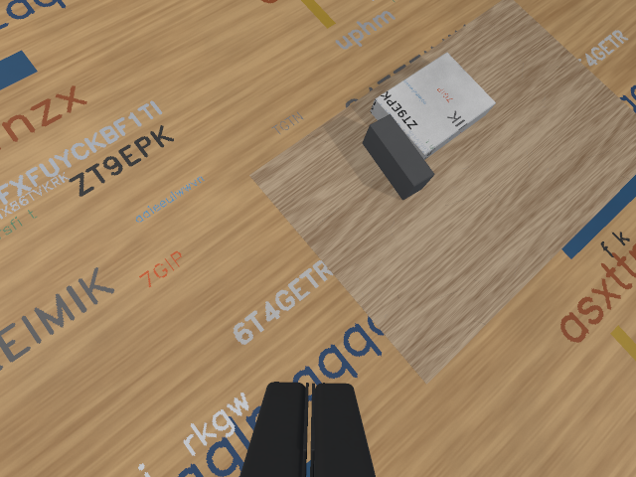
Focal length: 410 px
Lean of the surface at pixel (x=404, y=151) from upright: 90°
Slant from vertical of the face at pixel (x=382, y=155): 0°
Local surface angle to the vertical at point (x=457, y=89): 90°
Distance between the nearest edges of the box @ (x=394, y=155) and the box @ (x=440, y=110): 0.5cm
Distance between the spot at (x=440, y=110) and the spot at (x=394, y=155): 6.9cm
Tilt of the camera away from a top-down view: 18°
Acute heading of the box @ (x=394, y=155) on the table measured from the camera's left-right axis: 57°
